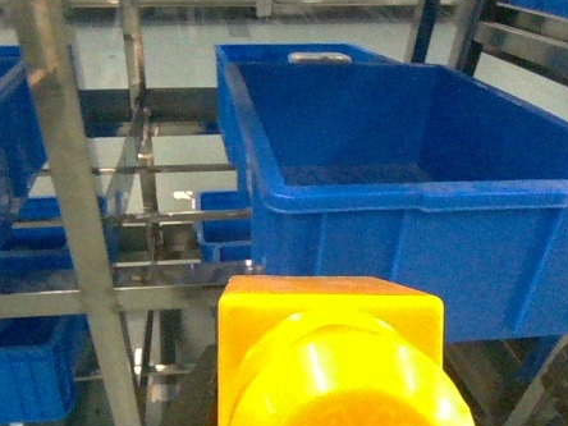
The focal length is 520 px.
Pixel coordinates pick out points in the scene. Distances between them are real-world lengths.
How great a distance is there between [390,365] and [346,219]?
34.4 cm

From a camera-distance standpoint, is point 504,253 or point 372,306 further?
point 504,253

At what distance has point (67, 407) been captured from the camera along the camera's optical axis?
859 millimetres

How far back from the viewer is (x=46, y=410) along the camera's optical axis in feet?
2.766

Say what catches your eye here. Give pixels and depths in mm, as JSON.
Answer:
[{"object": "orange-yellow brick", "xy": [342, 424], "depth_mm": 60}]

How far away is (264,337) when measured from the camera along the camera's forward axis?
70mm

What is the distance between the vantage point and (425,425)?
6.0cm

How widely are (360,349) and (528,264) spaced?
448mm

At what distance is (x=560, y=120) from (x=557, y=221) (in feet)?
0.710

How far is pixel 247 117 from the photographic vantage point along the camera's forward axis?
21.69 inches

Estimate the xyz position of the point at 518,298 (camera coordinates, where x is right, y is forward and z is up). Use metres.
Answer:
(0.219, 0.483, -0.081)

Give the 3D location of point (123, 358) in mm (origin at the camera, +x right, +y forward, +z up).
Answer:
(-203, 628, -185)

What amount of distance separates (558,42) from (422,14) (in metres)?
0.305

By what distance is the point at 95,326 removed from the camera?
0.579 meters

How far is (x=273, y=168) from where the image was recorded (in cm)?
42.7

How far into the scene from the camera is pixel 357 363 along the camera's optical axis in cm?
6.2

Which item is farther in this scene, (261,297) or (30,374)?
(30,374)

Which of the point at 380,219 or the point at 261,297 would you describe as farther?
the point at 380,219
